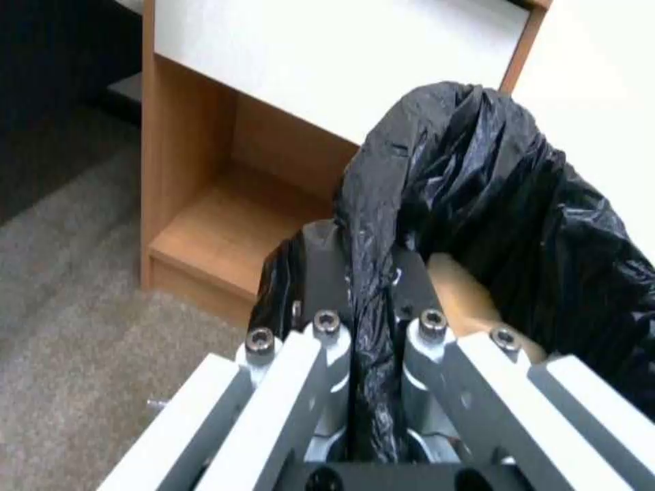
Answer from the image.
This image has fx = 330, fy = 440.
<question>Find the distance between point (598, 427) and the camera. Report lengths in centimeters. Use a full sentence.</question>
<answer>The depth of point (598, 427) is 6.5 centimeters.</answer>
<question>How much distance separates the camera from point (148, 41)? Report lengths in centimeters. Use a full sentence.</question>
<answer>The camera depth at point (148, 41) is 36.7 centimeters.</answer>
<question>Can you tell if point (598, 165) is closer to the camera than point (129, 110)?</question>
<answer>yes</answer>
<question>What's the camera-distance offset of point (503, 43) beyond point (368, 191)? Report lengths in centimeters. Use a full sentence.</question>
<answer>The distance from the camera to point (503, 43) exceeds that to point (368, 191) by 19.0 centimeters.</answer>
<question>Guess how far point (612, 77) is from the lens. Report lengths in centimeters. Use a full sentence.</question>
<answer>In this image, the depth of point (612, 77) is roughly 63.7 centimeters.</answer>
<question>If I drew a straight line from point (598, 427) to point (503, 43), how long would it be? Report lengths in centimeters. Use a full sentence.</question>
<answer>Between point (598, 427) and point (503, 43), the distance is 32.1 centimeters.</answer>
